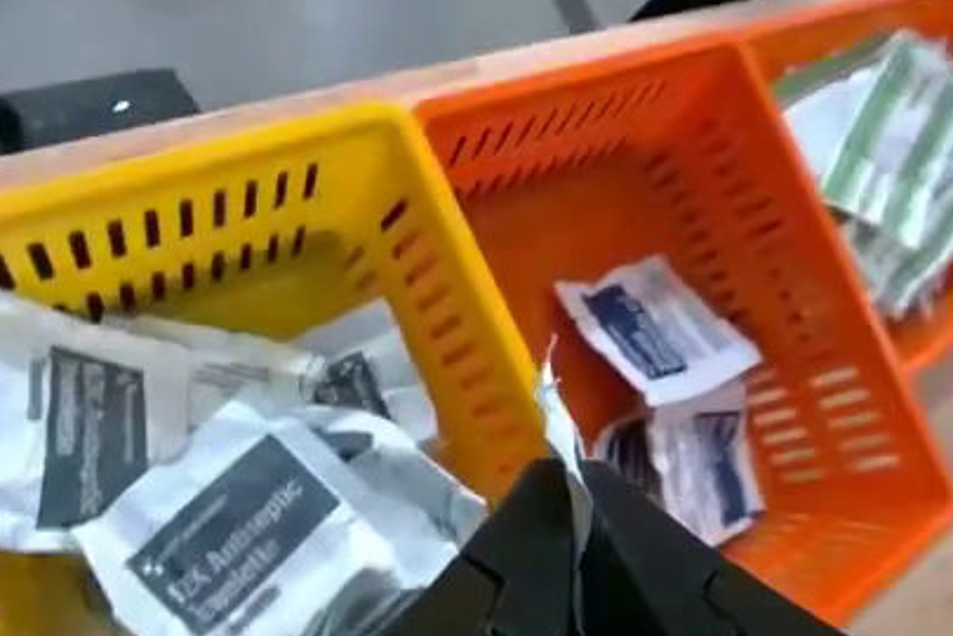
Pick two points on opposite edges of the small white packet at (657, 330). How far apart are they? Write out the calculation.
Real size ~ 4.7 cm
Edge pixels: (606, 277), (712, 387)
Size in pixels = sqrt((712 - 606)**2 + (387 - 277)**2) = 153 px
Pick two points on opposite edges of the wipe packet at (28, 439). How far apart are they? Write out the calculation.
Real size ~ 4.4 cm
Edge pixels: (18, 551), (42, 307)
Size in pixels = sqrt((42 - 18)**2 + (551 - 307)**2) = 245 px
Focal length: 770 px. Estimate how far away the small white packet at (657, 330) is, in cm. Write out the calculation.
Distance = focal length * real size / size in pixels = 770 * 4.7 / 153 = 23.7 cm
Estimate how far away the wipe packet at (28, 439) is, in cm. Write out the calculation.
Distance = focal length * real size / size in pixels = 770 * 4.4 / 245 = 13.8 cm
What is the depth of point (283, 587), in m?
0.137
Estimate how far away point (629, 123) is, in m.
0.228
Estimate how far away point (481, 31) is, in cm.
128.4
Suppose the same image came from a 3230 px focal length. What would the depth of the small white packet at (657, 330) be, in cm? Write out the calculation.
Distance = focal length * real size / size in pixels = 3230 * 4.7 / 153 = 99.2 cm
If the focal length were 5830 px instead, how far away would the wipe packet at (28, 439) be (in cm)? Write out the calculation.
Distance = focal length * real size / size in pixels = 5830 * 4.4 / 245 = 104.7 cm
